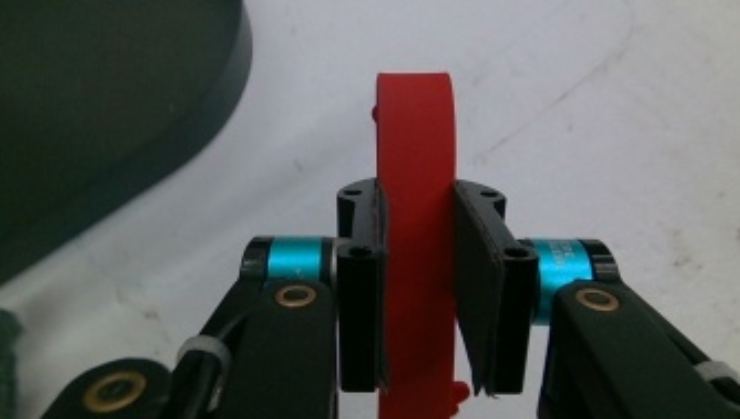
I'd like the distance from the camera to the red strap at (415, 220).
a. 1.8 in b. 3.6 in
b.
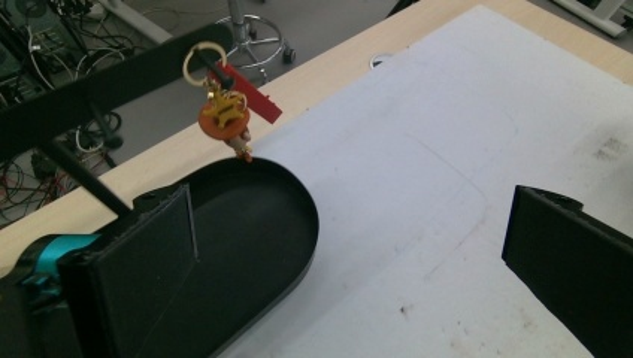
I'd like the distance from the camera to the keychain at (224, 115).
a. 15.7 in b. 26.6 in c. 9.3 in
c.
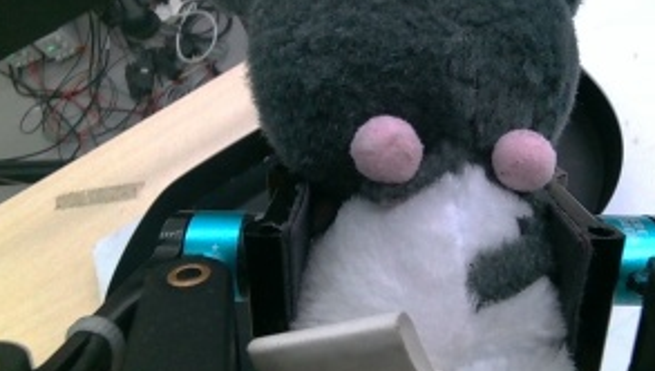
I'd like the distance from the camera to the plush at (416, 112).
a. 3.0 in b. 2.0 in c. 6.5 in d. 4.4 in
a.
